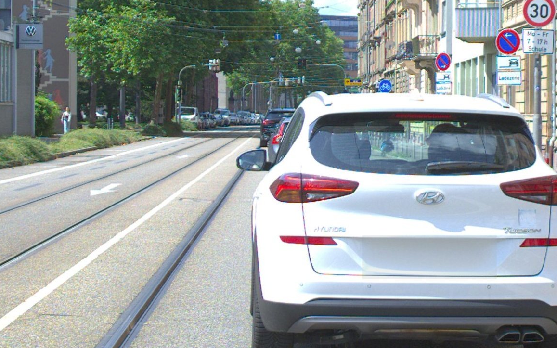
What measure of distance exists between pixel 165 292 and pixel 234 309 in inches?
49.3

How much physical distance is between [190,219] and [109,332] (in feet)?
39.9

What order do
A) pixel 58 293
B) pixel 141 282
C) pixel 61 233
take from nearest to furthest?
pixel 58 293 < pixel 141 282 < pixel 61 233

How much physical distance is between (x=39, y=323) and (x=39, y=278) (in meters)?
3.26

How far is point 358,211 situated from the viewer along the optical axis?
8379 millimetres

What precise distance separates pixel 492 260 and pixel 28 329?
14.2 feet

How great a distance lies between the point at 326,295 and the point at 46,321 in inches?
163

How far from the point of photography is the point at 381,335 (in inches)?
328

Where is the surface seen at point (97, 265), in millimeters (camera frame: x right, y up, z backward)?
(-1771, -894, -16213)

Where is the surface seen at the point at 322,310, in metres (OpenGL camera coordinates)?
(0.23, -0.69, -8.40)

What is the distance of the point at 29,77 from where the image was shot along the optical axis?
79966 mm

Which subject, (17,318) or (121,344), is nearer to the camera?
(121,344)

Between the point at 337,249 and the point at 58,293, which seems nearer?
the point at 337,249

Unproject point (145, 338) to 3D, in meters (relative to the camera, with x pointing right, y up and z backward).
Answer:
(-0.93, -1.14, -11.54)

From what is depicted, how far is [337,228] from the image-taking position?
8425mm

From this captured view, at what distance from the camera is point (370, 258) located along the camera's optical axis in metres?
8.41

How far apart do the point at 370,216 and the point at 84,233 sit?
12.4 meters

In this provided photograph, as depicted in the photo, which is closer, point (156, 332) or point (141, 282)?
point (156, 332)

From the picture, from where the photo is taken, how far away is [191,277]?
618 inches

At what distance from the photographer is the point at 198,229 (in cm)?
2174

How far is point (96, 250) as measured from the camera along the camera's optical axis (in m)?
18.1

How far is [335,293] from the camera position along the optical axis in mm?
8423

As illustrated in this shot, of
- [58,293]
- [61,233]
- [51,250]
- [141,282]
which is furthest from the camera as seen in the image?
[61,233]
